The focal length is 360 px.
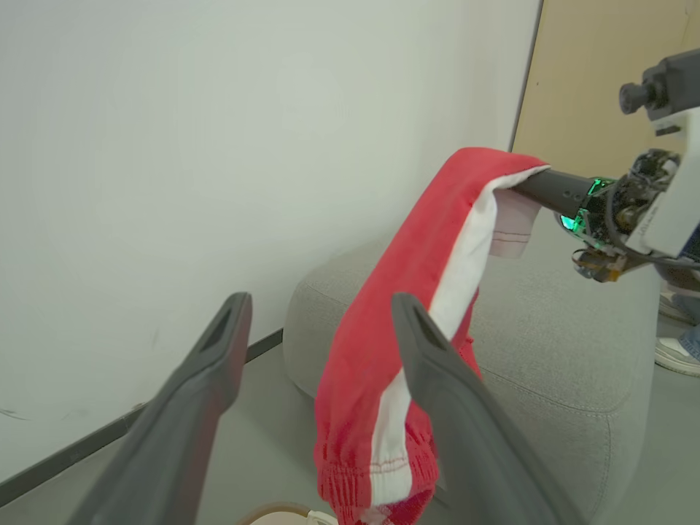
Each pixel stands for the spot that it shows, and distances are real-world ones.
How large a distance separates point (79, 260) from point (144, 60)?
14.84 inches

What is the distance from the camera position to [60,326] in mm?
608

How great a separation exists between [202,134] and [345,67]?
0.46 m

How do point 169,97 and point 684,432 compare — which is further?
point 684,432

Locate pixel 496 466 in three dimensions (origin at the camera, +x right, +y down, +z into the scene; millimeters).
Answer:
(24, 33, 57)

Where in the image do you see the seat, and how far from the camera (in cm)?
(555, 342), 50.7 cm

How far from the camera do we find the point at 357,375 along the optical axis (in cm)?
16.1

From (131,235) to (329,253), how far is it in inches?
23.30

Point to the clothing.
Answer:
(388, 342)

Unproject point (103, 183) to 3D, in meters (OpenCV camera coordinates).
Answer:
(-0.441, -0.143, 0.608)

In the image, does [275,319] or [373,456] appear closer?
[373,456]

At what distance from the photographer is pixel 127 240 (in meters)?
0.66

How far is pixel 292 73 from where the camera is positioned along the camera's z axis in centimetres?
84.1

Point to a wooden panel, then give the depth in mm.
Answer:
(592, 81), 1650 mm

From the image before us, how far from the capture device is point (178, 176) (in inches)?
27.77

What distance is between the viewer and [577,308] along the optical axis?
583 mm

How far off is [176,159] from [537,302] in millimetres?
716

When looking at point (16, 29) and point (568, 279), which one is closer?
point (16, 29)

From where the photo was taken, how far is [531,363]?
0.48 m

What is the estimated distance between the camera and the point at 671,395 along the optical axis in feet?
3.04
